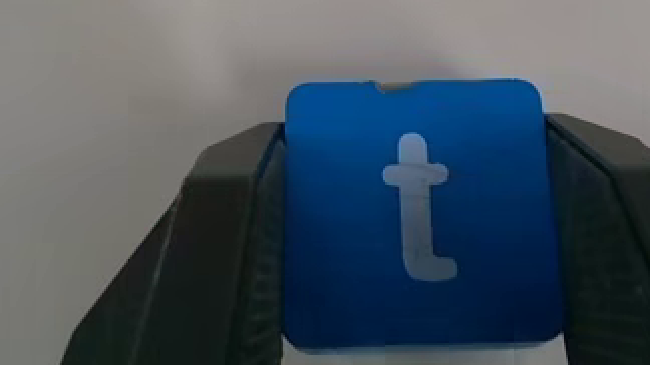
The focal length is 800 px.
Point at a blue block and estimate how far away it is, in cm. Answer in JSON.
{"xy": [418, 241], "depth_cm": 9.1}
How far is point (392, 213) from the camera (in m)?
0.09
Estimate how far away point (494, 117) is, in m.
0.10
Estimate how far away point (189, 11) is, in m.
0.13
